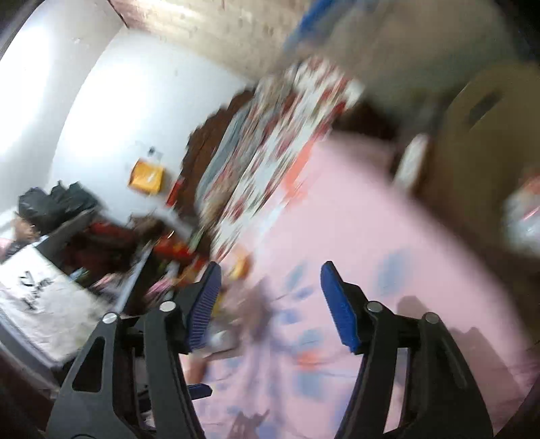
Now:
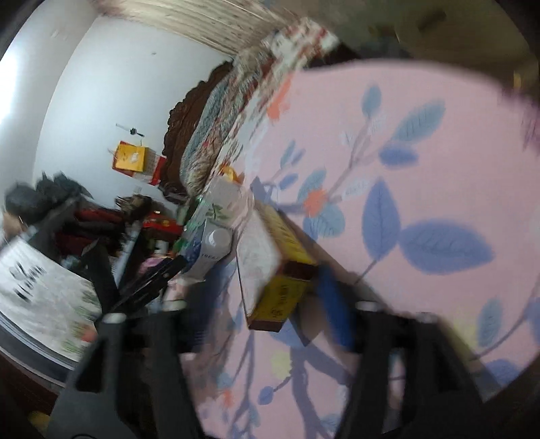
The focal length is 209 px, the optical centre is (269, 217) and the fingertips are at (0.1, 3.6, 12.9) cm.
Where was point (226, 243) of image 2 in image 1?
[231, 344]
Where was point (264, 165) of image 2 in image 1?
[274, 267]
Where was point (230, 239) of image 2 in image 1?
[235, 342]
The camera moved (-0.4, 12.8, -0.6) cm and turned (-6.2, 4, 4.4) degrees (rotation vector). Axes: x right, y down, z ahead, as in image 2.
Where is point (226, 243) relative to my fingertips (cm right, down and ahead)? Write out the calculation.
Match in image 1: (231, 344)
Lens distortion: too large to triangulate
Depth: about 28.5 cm
Right of the camera = (x - centre x) * depth / focal length = (226 - 269) * 28.5 / 209 = -5.9 cm
Down from the camera = (y - centre y) * depth / focal length = (243 - 217) * 28.5 / 209 = 3.5 cm
Offset = (right, down, depth) - fingertips = (-5.9, 3.5, 28.5) - (0.1, 3.6, 12.9) = (-6.0, -0.1, 15.6) cm
Between the fingers? no
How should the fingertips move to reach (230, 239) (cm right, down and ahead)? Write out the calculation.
Match in image 1: (235, 342)
Lens distortion: too large to triangulate
Depth: about 29.4 cm
Right of the camera: about -5.7 cm
Down from the camera: about 3.1 cm
Offset = (right, down, depth) - fingertips = (-5.7, 3.1, 29.4) - (0.1, 3.6, 12.9) = (-5.8, -0.5, 16.5) cm
Between the fingers? no
